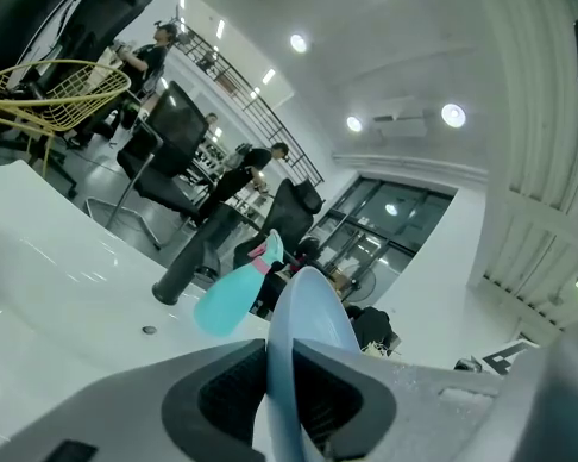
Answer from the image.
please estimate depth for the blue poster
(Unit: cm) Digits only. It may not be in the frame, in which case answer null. null
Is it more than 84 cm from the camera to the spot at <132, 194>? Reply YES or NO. YES.
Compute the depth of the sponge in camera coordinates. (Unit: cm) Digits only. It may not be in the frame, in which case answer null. null
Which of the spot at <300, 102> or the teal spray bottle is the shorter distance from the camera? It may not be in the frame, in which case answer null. teal spray bottle
